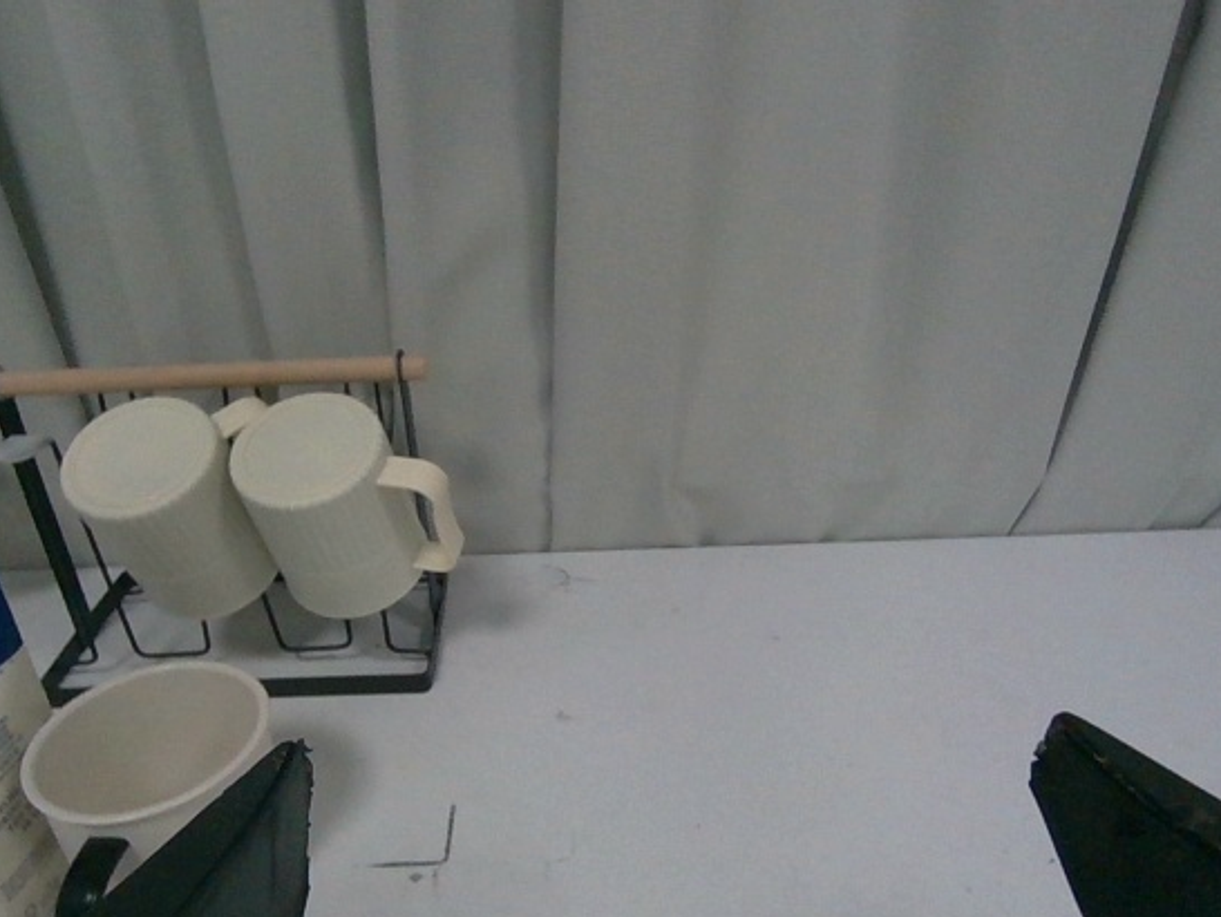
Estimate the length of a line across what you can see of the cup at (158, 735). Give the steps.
Physical size: about 9.3 cm
Edges: (52, 826), (236, 669)
Apparent size = sqrt((236 - 52)^2 + (826 - 669)^2) = 242 px
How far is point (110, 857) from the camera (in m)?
0.320
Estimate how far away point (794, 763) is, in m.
0.460
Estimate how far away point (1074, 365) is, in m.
0.551
